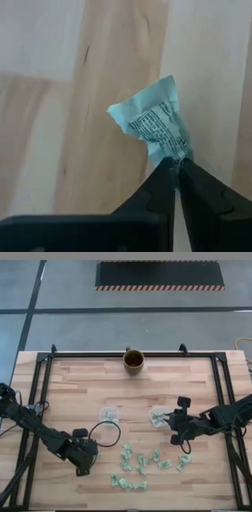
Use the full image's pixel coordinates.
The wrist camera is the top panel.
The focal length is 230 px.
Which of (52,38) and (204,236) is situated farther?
(52,38)

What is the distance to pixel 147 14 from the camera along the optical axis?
0.115m

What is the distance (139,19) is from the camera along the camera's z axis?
115 mm

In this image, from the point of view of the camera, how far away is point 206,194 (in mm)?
67

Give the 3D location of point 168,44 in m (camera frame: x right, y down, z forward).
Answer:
(0.021, -0.041, 0.113)

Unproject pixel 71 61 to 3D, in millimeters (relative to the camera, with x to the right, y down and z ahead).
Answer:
(-26, -32, 117)

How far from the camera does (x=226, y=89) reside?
0.108 metres

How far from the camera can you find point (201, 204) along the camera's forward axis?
0.217ft

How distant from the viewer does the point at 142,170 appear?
0.360 ft

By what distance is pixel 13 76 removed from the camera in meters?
0.120

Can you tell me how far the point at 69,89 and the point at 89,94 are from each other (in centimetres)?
1.0

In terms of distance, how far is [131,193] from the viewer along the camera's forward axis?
10.9 cm

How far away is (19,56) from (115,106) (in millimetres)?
56

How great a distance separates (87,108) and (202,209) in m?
0.073

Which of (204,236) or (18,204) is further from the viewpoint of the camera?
(18,204)

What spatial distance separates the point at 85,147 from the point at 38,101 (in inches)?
1.29
